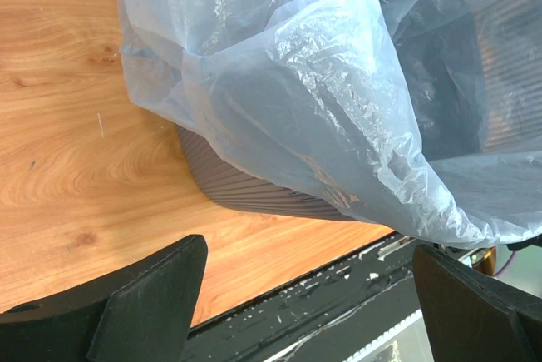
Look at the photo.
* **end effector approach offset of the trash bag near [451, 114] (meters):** 0.173
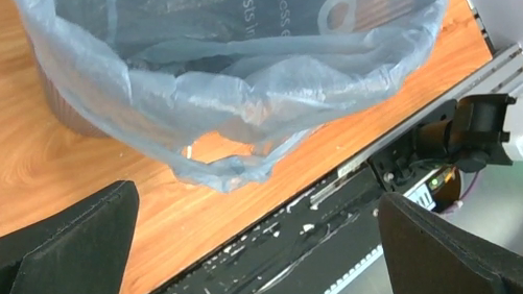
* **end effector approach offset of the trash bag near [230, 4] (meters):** 0.286
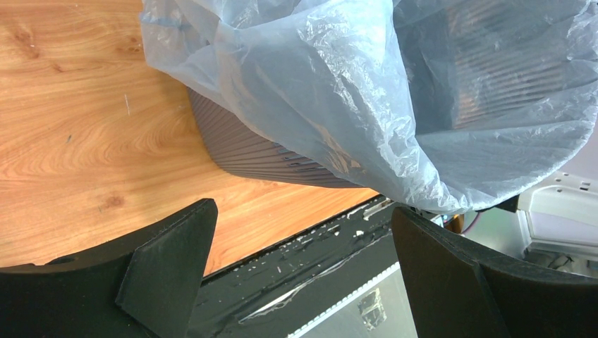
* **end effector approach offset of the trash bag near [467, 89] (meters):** 0.148
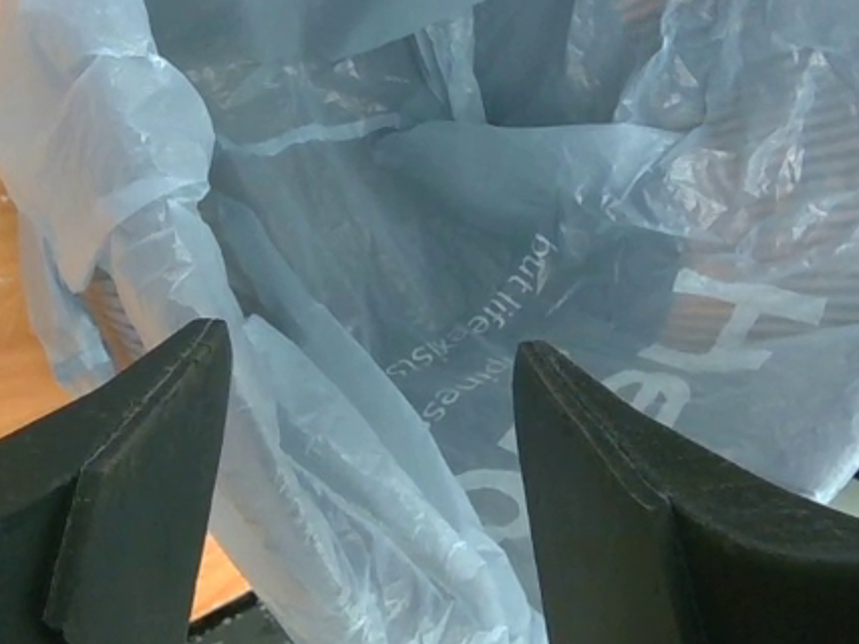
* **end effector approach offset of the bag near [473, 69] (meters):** 0.240
